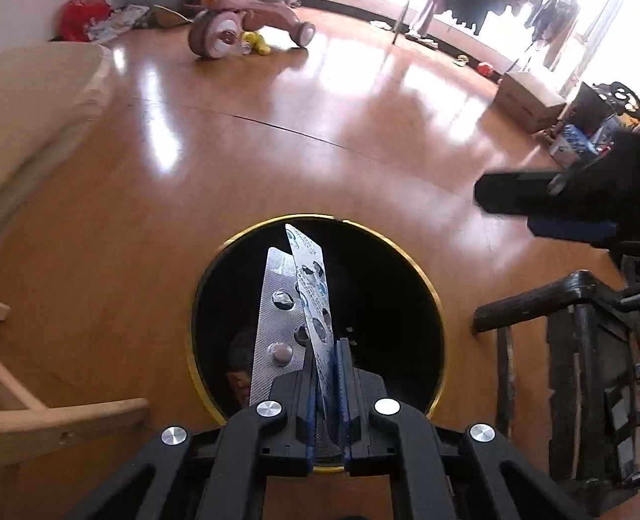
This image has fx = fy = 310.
depth from camera for the bin at (x=432, y=300)

29.9 cm

How far does the surface at (x=557, y=123) lie from the point of view of this shot?

160.2 cm

How far back from the lens is the surface at (x=475, y=325)?

59.2 cm

Of the two, the surface at (x=332, y=88) and the surface at (x=120, y=364), which is closest to the camera?

the surface at (x=120, y=364)

Say which is more distant from the camera: the surface at (x=528, y=164) or the surface at (x=289, y=187).

the surface at (x=528, y=164)

